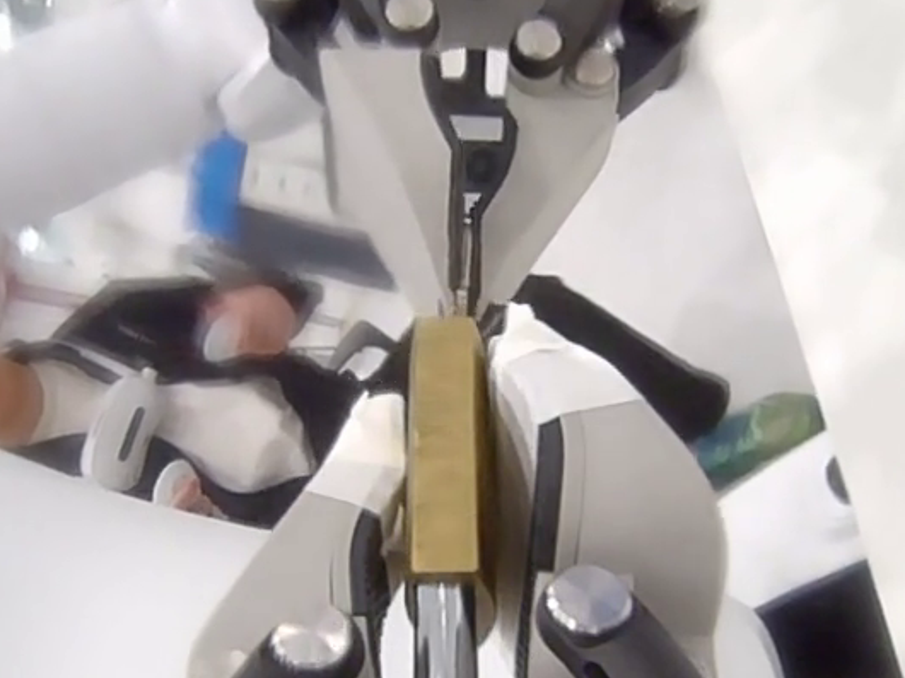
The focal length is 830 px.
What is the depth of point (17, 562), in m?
0.313
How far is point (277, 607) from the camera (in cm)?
9.1
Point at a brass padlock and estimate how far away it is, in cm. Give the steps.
Location: (443, 451)
Edges: (407, 448), (490, 448)
Apparent span = 490 − 407 = 83 px
Physical span ≈ 1.1 cm
Distance = focal length × physical span ÷ apparent span = 830 × 1.1 ÷ 83 = 11.0 cm
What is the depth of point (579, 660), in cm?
8.4
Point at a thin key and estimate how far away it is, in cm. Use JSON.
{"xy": [468, 251], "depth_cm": 14.2}
